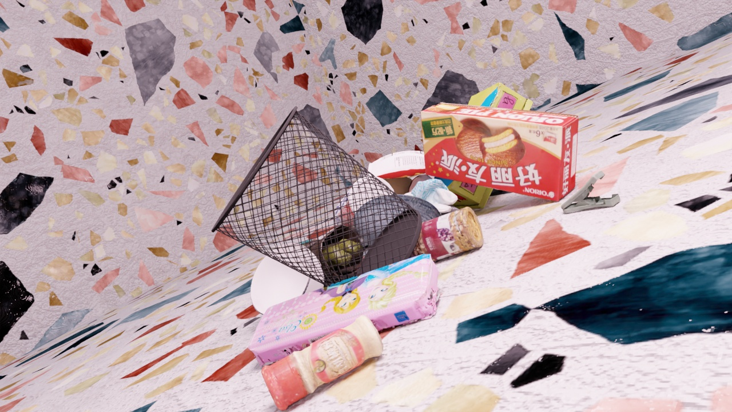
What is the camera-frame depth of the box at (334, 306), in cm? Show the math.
Edges: (250, 339), (437, 285)
Physical size across the line of sight ≈ 22.1 cm
Size in pixels = √((437 - 250)² + (339 - 285)²) = 195 px
Focal length ≈ 520 px
Depth = focal length × physical size / size in pixels = 520 × 22.1 / 195 = 58.9 cm
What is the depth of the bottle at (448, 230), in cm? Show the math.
Edges: (413, 251), (482, 231)
Physical size across the line of sight ≈ 9.7 cm
Size in pixels = √((482 - 413)² + (251 - 231)²) = 72 px
Depth = focal length × physical size / size in pixels = 520 × 9.7 / 72 = 70.1 cm
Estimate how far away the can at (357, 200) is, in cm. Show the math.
Edges: (342, 223), (389, 183)
Physical size across the line of sight ≈ 10.4 cm
Size in pixels = √((389 - 342)² + (223 - 183)²) = 62 px
Depth = focal length × physical size / size in pixels = 520 × 10.4 / 62 = 87.2 cm
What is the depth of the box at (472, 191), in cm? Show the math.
Edges: (510, 88), (456, 205)
Physical size across the line of sight ≈ 23.9 cm
Size in pixels = √((510 - 456)² + (205 - 88)²) = 129 px
Depth = focal length × physical size / size in pixels = 520 × 23.9 / 129 = 96.3 cm
